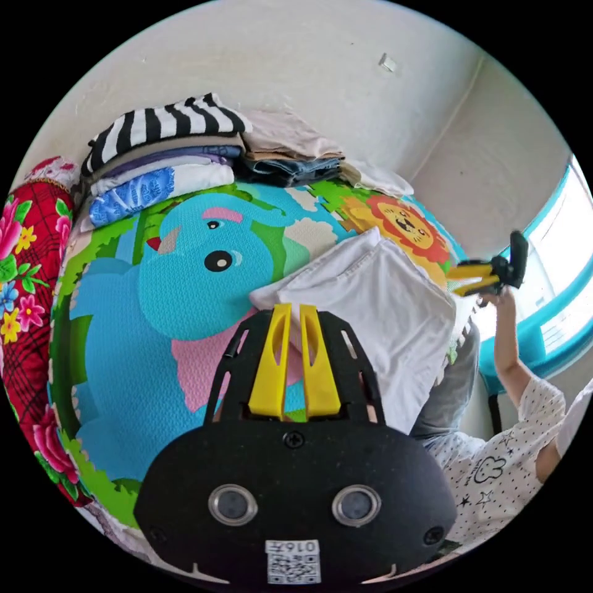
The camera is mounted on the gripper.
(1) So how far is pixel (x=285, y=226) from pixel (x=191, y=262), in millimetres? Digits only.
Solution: 227
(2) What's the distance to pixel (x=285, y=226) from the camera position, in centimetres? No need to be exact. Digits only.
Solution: 39
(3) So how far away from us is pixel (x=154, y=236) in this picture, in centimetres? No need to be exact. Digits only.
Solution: 29
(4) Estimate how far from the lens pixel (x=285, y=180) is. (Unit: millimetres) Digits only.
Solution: 458
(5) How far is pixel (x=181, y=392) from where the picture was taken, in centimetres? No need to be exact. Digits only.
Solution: 18
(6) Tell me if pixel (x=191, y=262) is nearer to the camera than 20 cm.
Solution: No.
